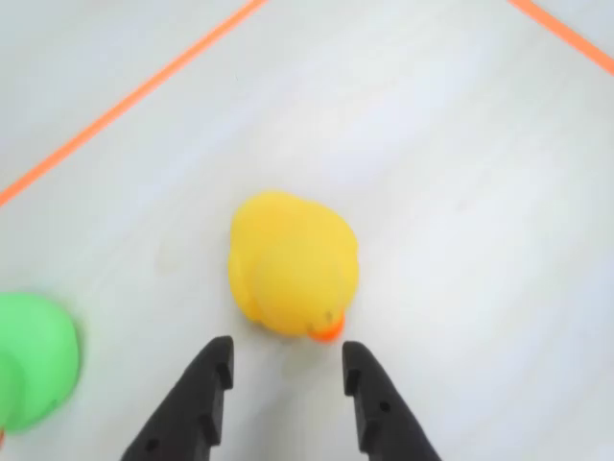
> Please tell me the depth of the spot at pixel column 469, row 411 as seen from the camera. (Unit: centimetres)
roughly 10.0 cm
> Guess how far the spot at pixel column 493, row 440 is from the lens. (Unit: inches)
roughly 3.8 in
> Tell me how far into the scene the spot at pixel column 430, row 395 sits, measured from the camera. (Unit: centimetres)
roughly 10.2 cm
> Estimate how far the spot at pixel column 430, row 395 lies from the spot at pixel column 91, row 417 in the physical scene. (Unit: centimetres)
roughly 10.8 cm
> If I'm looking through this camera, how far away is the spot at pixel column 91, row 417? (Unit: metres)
roughly 0.109 m
